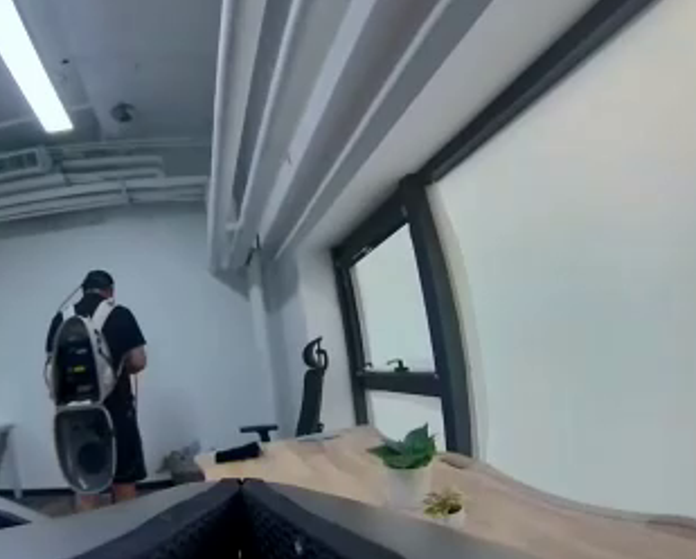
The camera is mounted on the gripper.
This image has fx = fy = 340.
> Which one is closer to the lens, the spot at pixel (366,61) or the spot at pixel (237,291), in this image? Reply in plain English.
That's the spot at pixel (366,61).
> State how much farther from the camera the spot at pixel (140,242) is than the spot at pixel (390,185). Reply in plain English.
1.23 m more distance.
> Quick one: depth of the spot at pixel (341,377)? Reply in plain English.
I'd estimate 2.22 m.
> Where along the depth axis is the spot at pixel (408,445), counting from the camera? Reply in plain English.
Looks like 0.72 m.
